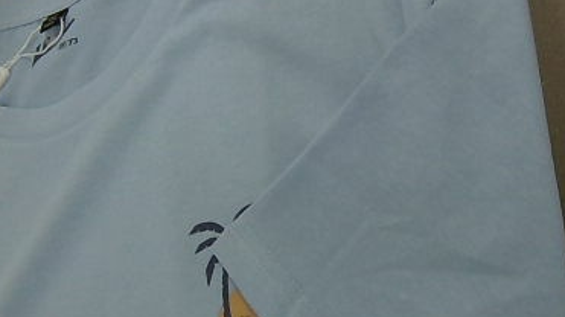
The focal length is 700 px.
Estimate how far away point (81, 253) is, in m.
0.347
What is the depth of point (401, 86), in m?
0.303
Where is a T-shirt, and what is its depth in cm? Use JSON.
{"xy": [239, 249], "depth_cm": 31.1}
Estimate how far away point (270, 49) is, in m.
0.339
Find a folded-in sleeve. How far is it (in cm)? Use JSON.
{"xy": [401, 261], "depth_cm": 28.2}
